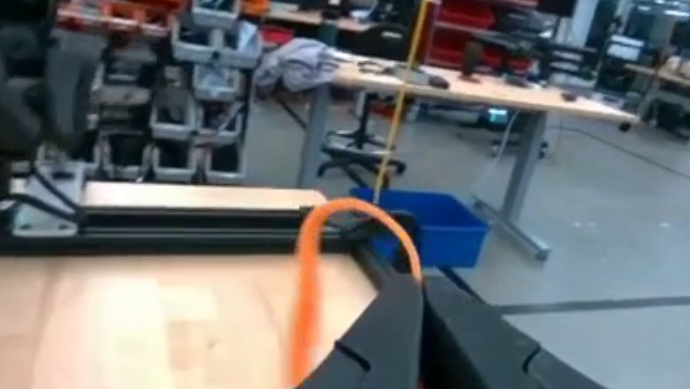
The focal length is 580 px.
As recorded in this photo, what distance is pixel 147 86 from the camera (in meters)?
2.14

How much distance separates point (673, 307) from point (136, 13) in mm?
2553

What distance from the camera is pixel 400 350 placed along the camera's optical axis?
0.243 ft

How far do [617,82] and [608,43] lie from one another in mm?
463

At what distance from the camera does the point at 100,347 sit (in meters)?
0.43

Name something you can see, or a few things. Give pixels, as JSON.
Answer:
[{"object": "orange rubber band", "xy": [309, 289]}]

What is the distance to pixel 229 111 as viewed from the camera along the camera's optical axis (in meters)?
2.23

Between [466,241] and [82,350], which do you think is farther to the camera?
[466,241]

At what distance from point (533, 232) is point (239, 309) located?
289.7 centimetres

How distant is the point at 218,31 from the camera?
2082 mm

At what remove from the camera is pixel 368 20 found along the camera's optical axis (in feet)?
11.20

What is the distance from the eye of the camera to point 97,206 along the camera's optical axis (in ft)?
1.98

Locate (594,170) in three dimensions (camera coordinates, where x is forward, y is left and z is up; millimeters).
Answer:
(4612, -2018, 194)

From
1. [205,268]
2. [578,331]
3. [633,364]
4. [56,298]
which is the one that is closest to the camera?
[56,298]

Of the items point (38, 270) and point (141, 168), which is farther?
point (141, 168)

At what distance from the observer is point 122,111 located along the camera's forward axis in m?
2.13

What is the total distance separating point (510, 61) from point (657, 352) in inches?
71.19

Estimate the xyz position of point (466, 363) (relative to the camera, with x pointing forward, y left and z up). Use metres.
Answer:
(0.072, -0.015, -0.021)
